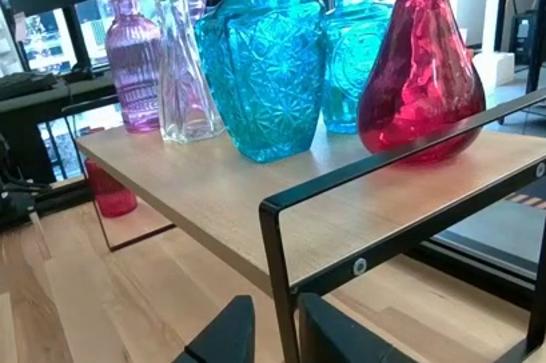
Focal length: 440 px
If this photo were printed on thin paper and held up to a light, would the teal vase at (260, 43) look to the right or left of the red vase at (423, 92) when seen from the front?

Left.

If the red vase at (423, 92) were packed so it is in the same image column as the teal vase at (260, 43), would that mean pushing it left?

Yes.

